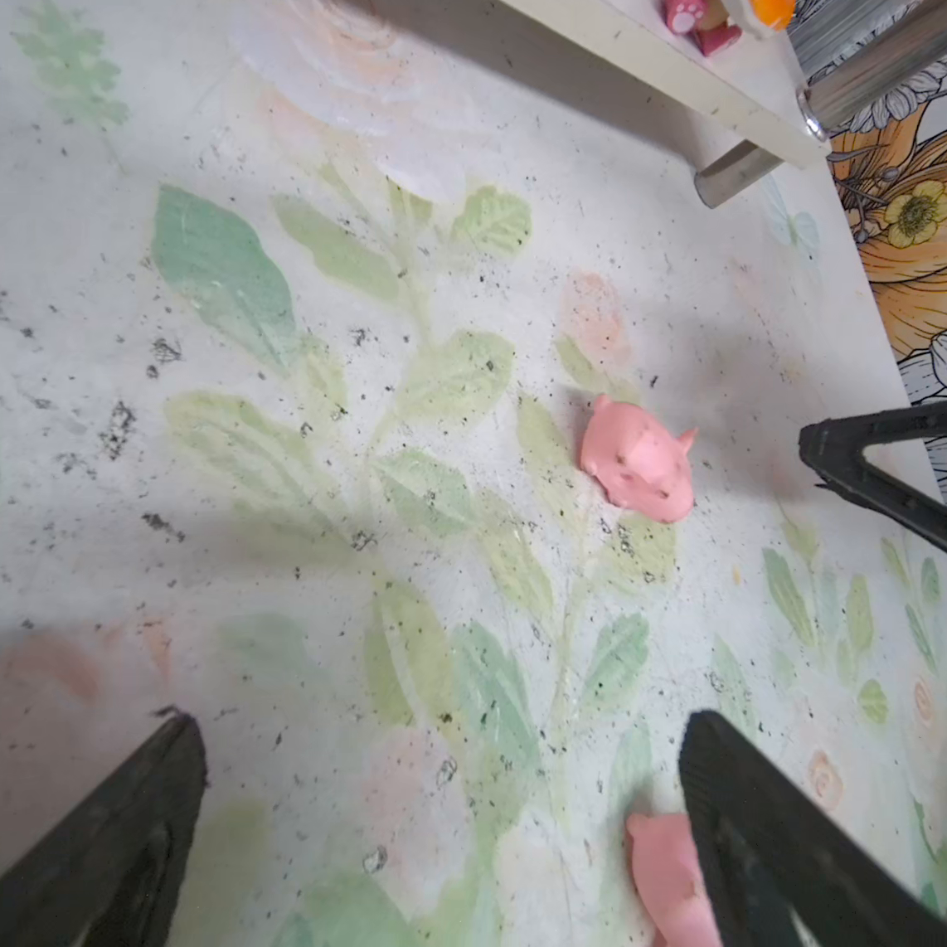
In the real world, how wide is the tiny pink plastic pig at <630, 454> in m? around 0.044m
